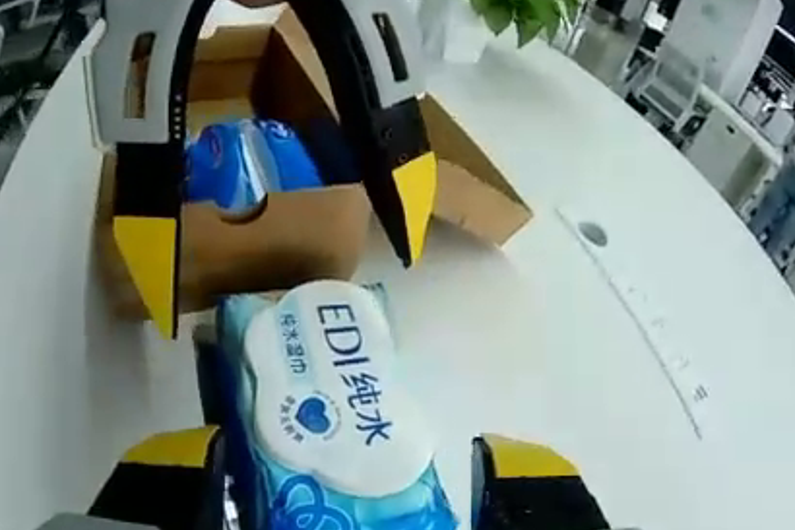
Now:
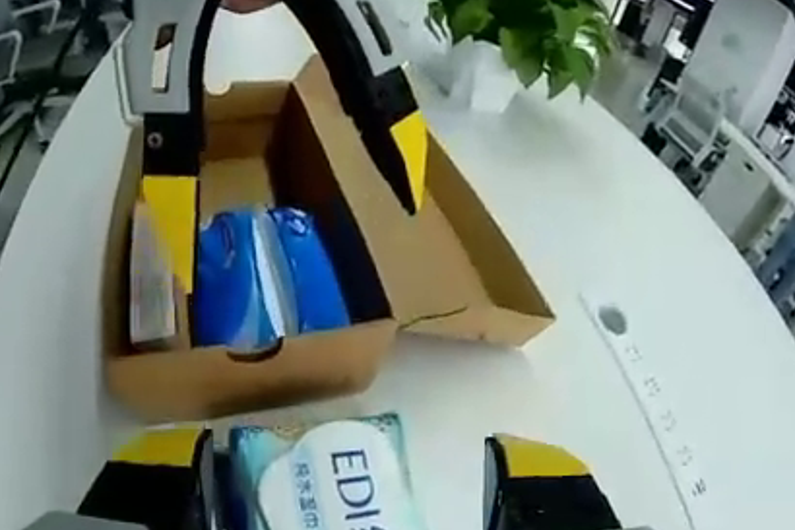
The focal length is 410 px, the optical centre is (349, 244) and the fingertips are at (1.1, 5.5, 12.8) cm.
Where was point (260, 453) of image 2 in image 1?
[246, 308]
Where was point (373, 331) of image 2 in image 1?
[352, 191]
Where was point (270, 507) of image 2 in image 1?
[255, 355]
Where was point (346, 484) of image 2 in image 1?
[333, 333]
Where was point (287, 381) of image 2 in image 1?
[274, 248]
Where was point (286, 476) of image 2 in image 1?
[271, 326]
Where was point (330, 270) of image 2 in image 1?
[312, 164]
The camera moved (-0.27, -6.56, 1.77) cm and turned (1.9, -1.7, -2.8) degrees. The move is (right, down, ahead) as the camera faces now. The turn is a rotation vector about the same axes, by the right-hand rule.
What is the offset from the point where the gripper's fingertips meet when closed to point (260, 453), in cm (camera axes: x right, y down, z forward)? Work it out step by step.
Same point in image 1: (246, 308)
Lens distortion: too large to triangulate
Depth by eye ≈ 17.8 cm
Right of the camera ≈ -4.3 cm
Down from the camera ≈ 10.1 cm
Offset = (right, down, depth) − fingertips = (-4.3, 10.1, 17.8) − (1.1, 5.5, 12.8) = (-5.4, 4.6, 5.0) cm
Is that point where the fingertips would close? no
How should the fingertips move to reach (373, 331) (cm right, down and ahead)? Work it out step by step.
Same point in image 1: (352, 191)
Lens distortion: small
With the camera's turn undone = (352, 191) rotated by (-1.9, 1.7, 2.8) degrees = (366, 205)
Parallax in y = 205 − 331 = -126 px
Pixels from centre = 205 − 244 = -39 px
Depth = (focal length × move down − pixels from centre × move ahead) ÷ parallax = (410 × (-6.56) − (-39) × 1.77) ÷ (-126) = (-2689.6 − (-69.03)) ÷ (-126) = -2620.57 ÷ (-126) = 20.8 cm
Right of the camera = (x − centre x) × depth ÷ focal length = (373 − 349) × 20.8 ÷ 410 = 1.2 cm
Down from the camera = (y − centre y) × depth ÷ focal length = (331 − 244) × 20.8 ÷ 410 = 4.4 cm
Offset = (right, down, depth) − fingertips = (1.2, 4.4, 20.8) − (1.1, 5.5, 12.8) = (0.1, -1.1, 8.0) cm
Is that point where the fingertips would close? no
